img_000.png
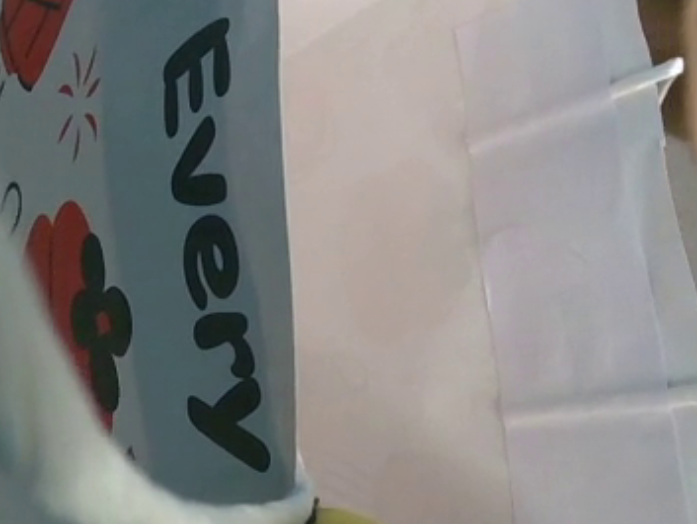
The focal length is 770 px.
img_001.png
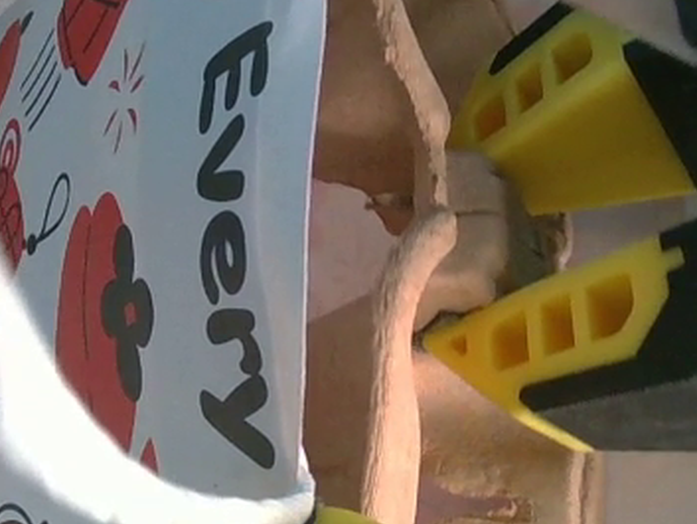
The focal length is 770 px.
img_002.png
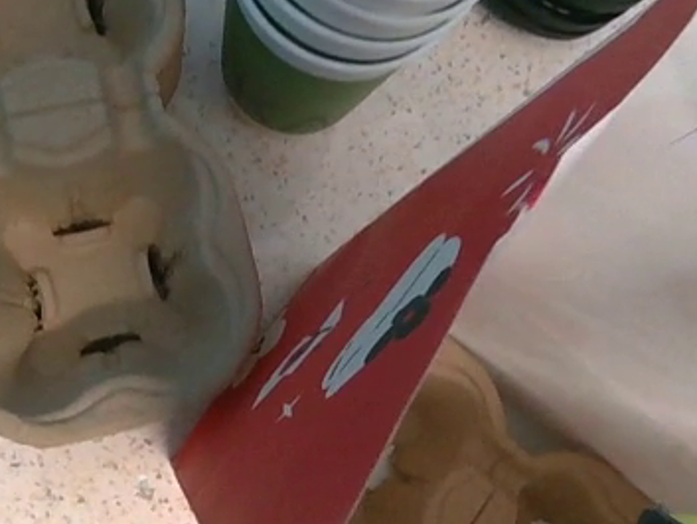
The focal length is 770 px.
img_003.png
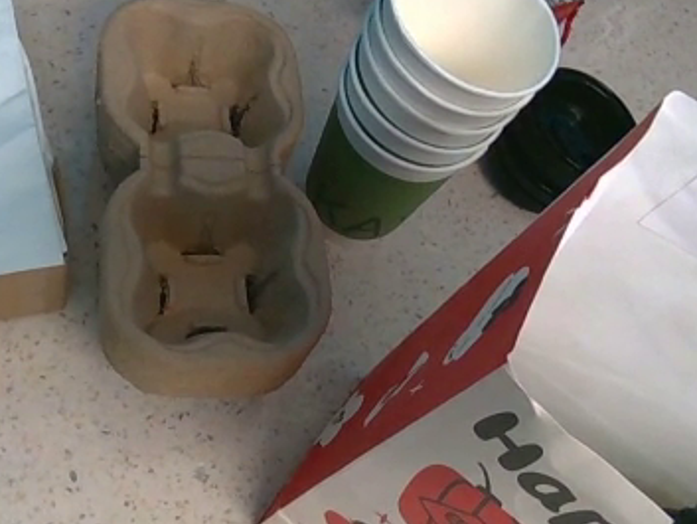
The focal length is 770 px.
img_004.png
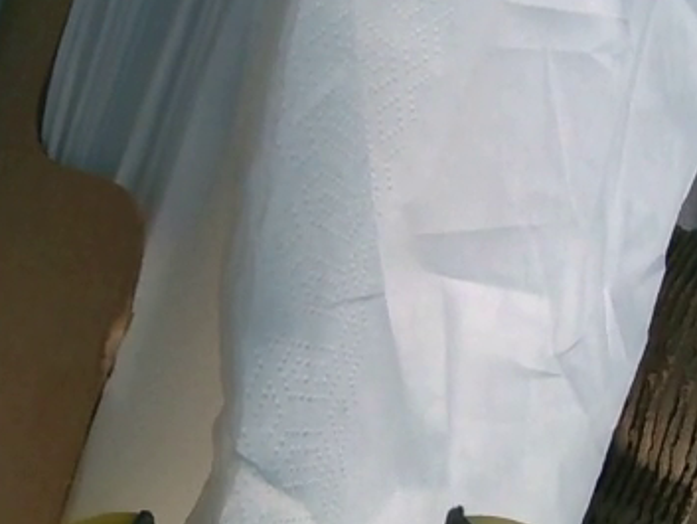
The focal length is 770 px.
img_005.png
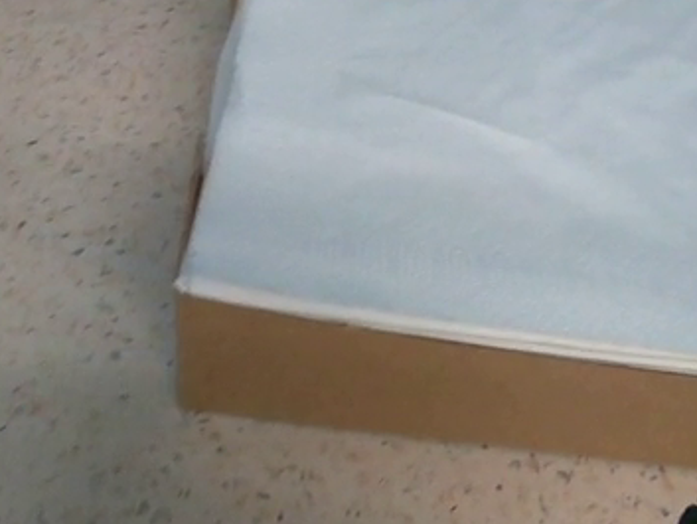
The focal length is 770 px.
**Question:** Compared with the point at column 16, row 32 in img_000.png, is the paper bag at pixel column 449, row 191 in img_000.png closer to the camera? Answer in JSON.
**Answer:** {"value": false}

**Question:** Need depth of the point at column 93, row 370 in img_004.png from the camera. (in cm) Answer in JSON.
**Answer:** {"value_cm": 9.2}

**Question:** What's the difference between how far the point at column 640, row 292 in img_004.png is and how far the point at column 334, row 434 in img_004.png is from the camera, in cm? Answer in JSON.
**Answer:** {"value_cm": 11.7}

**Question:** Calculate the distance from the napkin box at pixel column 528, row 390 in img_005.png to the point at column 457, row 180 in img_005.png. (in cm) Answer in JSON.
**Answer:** {"value_cm": 6.0}

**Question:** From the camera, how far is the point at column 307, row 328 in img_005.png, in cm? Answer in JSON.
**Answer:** {"value_cm": 18.9}

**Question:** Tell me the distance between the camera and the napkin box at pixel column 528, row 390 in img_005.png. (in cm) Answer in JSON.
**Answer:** {"value_cm": 20.2}

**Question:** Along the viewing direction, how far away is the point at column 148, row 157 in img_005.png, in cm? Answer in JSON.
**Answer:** {"value_cm": 28.7}

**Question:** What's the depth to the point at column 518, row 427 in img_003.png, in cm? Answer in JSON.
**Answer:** {"value_cm": 17.3}

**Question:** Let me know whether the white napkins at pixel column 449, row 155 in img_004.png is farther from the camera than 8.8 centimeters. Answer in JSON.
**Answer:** {"value": true}

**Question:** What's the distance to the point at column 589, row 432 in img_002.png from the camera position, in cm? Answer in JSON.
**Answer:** {"value_cm": 30.4}

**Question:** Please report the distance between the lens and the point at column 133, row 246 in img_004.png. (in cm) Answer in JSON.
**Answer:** {"value_cm": 9.1}

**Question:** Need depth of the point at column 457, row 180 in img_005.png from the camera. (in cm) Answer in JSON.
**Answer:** {"value_cm": 21.7}

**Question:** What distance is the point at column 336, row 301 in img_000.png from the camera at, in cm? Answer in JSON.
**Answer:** {"value_cm": 25.6}

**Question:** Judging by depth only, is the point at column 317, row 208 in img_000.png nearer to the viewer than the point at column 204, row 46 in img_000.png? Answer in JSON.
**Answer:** {"value": false}

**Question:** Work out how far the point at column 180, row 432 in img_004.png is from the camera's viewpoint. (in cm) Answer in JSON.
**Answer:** {"value_cm": 10.0}

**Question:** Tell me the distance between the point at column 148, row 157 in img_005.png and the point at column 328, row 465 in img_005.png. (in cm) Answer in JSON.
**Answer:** {"value_cm": 13.7}

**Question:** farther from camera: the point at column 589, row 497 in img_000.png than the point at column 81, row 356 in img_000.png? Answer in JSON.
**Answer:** {"value": true}

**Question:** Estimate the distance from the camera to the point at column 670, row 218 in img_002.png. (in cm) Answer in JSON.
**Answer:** {"value_cm": 17.5}

